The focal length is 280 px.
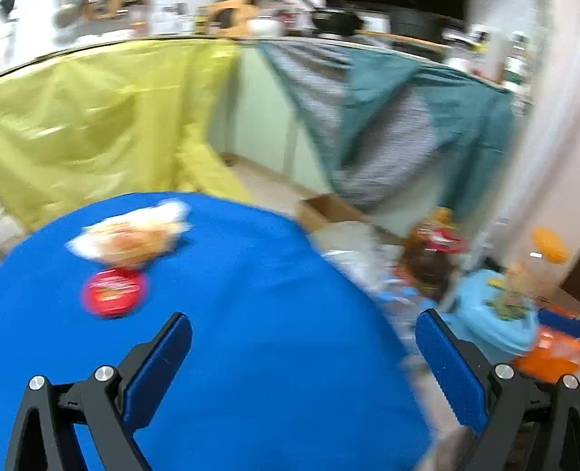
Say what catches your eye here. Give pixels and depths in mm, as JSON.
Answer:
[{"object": "round table", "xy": [223, 358], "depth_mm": 228}, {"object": "crumpled wrapper", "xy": [133, 235], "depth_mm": 292}, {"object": "flat red lid", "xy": [115, 290], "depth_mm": 256}]

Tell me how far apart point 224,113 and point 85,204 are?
877 millimetres

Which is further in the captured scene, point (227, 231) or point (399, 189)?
point (399, 189)

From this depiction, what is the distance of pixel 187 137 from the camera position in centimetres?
120.1

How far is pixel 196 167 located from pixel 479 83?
1201 millimetres

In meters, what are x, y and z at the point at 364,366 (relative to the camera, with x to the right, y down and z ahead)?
(0.070, 0.124, 0.236)

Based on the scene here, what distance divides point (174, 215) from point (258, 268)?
14.8 centimetres

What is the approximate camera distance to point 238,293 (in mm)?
292

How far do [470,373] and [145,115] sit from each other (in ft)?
4.08

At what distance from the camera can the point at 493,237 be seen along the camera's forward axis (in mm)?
613

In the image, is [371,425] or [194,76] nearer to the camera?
[371,425]

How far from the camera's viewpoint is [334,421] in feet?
0.62

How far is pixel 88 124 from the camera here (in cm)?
82.4

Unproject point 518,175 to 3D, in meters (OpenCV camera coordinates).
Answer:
(0.590, -0.159, 0.530)

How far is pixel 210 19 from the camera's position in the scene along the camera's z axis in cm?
138.1

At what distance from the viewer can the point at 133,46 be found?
79.3 cm

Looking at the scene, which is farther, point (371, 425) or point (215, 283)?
point (215, 283)

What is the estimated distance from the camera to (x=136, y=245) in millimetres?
286
